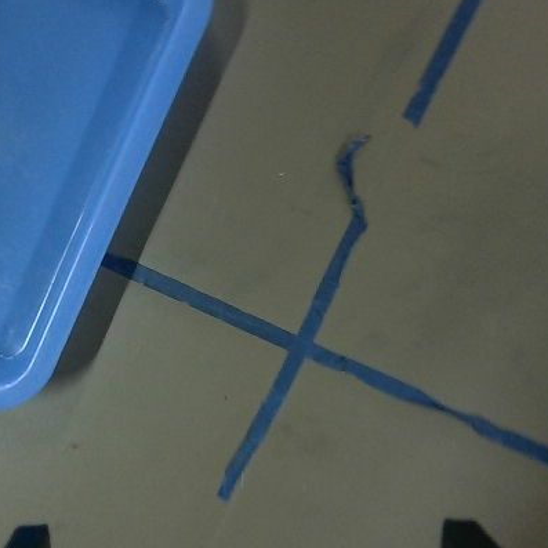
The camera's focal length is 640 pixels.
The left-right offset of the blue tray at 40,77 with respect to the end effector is 0.097 metres left.
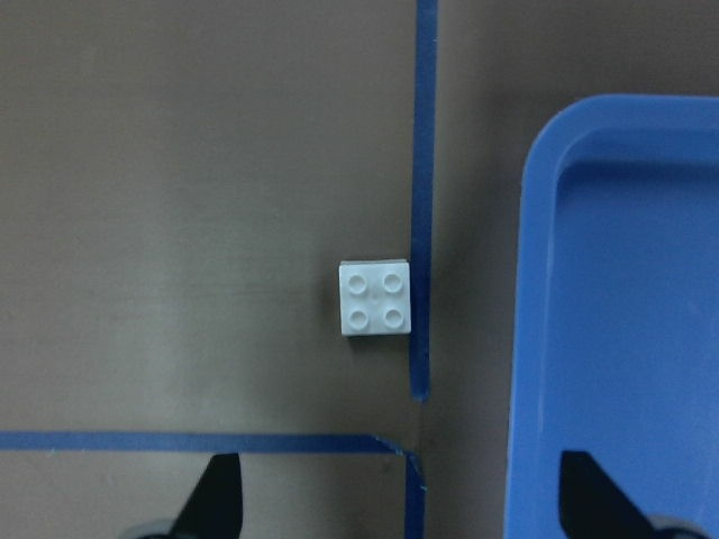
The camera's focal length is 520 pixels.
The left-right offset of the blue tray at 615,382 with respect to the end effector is 0.107 metres right.
